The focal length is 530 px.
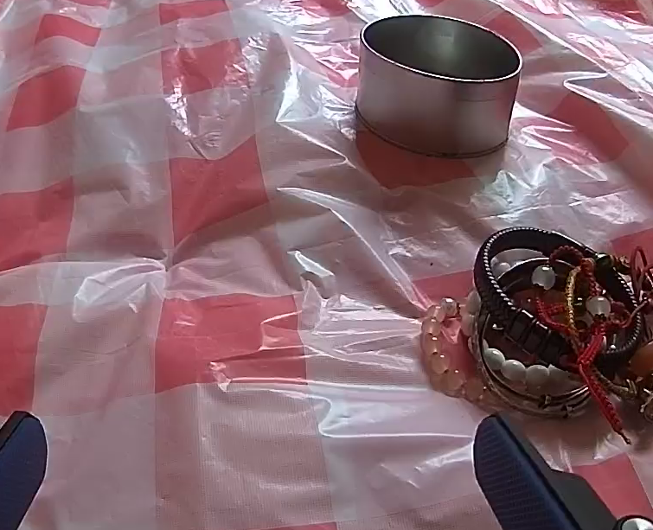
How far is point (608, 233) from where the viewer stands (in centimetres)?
25.5

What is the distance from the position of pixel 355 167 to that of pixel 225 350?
12.7 cm

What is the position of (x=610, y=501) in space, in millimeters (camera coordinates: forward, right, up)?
(155, 102, -81)

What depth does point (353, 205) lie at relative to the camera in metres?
0.26

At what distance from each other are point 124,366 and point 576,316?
0.577 ft

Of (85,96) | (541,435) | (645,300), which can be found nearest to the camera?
(541,435)

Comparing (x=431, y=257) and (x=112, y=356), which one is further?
(x=431, y=257)

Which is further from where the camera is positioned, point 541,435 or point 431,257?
point 431,257

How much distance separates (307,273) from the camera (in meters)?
0.24

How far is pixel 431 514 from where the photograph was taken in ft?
0.50

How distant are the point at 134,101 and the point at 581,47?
0.36 meters

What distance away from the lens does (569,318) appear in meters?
0.18

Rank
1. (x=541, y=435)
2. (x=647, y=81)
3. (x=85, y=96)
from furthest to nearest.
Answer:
(x=647, y=81) > (x=85, y=96) > (x=541, y=435)

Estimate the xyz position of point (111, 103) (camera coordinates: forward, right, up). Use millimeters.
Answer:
(304, -133, 102)

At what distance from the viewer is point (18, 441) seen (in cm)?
9.0

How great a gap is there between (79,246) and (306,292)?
120mm

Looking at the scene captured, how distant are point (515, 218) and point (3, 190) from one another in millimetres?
288

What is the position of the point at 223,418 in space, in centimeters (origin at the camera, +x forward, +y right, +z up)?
(17.1, -3.4, -5.2)

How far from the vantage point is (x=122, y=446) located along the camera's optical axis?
0.545 feet

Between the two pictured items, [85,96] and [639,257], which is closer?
[639,257]

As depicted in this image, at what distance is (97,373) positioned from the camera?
0.622ft

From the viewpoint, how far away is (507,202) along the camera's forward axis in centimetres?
26.5

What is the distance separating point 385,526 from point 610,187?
228 mm
